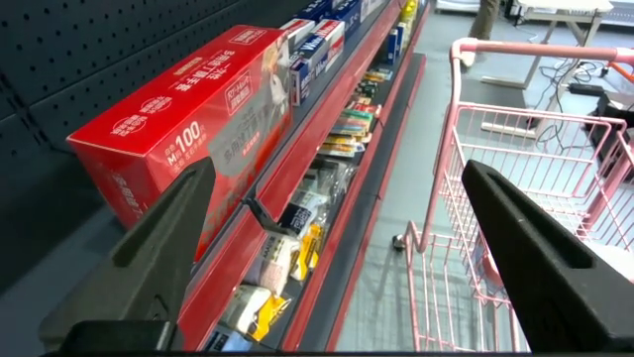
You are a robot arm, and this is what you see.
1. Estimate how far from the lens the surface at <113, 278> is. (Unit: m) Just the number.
0.08
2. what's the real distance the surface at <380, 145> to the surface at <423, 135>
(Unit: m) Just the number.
0.40
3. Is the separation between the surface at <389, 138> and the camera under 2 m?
yes
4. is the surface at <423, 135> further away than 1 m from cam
yes
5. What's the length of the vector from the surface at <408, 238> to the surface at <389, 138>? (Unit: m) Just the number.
0.59
